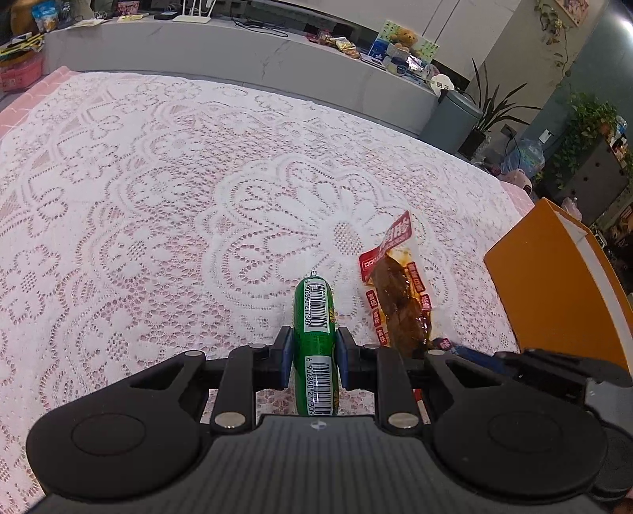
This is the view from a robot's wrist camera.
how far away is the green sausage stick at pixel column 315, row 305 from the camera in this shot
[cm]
15.1
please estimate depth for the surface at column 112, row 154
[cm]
23.1
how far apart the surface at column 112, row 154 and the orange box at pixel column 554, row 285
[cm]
47.3
